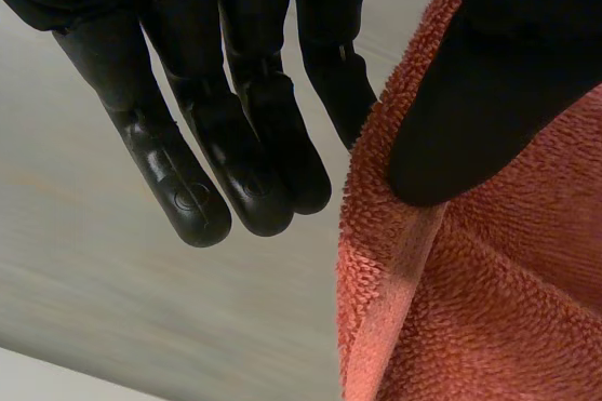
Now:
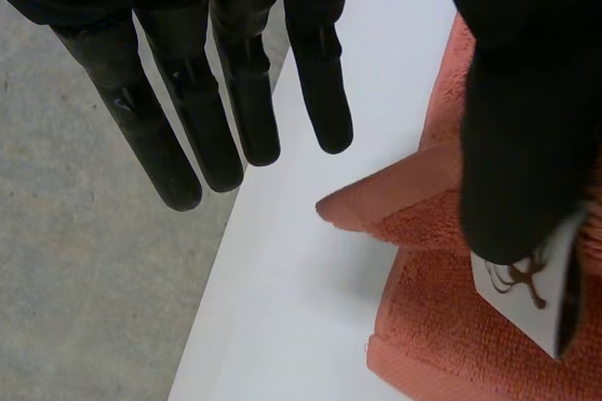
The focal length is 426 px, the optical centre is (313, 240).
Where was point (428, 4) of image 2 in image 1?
out of view
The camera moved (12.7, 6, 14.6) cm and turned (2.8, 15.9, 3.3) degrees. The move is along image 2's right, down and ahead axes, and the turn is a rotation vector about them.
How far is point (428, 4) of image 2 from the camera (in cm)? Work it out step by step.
Same point in image 1: out of view, so can't triangulate
Depth ≈ 26.0 cm
